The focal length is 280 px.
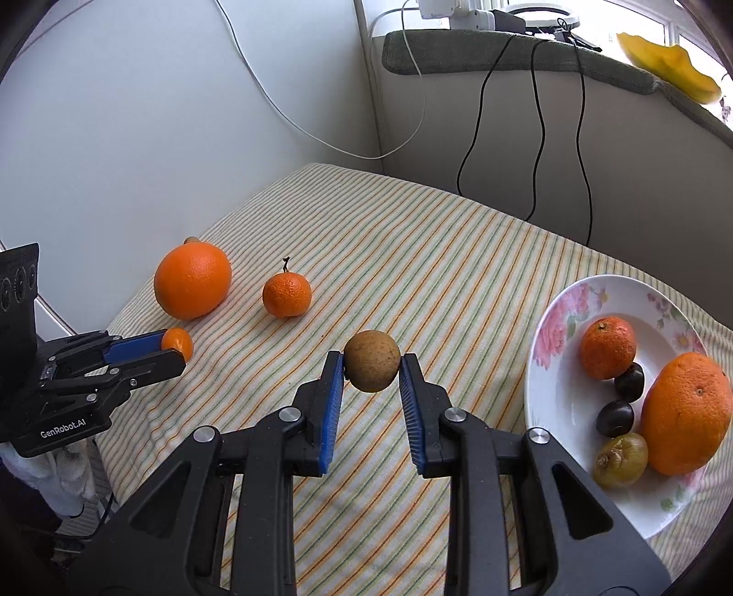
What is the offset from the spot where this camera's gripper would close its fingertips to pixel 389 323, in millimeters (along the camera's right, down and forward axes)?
(14, -13, 66)

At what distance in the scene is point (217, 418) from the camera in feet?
0.520

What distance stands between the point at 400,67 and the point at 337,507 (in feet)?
1.748

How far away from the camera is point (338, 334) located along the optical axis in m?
0.197

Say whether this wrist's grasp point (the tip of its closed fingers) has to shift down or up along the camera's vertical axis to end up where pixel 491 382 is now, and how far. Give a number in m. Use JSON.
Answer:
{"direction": "down", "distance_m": 0.020}

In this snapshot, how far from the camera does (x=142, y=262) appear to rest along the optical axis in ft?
0.907

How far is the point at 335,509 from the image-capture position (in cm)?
11.6

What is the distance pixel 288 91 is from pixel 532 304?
40.9 centimetres

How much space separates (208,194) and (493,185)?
41.6 cm

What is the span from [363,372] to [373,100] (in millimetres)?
516

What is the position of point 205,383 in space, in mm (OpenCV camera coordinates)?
(-124, 72, 180)

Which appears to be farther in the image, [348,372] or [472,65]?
[472,65]

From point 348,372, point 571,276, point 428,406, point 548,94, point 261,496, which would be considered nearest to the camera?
point 261,496

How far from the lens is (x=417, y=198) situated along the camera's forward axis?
0.289 meters

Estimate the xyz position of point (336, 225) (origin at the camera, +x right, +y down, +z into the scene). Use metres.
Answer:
(-0.032, -0.065, 0.279)

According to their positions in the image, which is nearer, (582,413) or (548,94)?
(582,413)

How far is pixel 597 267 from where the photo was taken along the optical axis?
19.1cm

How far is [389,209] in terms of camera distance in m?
0.285

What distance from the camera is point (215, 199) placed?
329 mm

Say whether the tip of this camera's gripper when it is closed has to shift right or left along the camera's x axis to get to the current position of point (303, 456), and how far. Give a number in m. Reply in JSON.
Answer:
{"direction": "left", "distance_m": 0.019}

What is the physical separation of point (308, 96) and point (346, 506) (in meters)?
0.484

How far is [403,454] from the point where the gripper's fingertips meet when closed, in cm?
5.7

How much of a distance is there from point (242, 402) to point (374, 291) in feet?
0.417

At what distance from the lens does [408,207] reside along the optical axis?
0.281m

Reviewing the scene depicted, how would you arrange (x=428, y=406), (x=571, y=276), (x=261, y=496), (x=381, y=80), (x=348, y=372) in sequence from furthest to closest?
(x=381, y=80)
(x=571, y=276)
(x=348, y=372)
(x=428, y=406)
(x=261, y=496)

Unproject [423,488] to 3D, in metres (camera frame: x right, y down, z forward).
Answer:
(0.029, 0.104, 0.119)

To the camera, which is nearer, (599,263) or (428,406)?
(428,406)
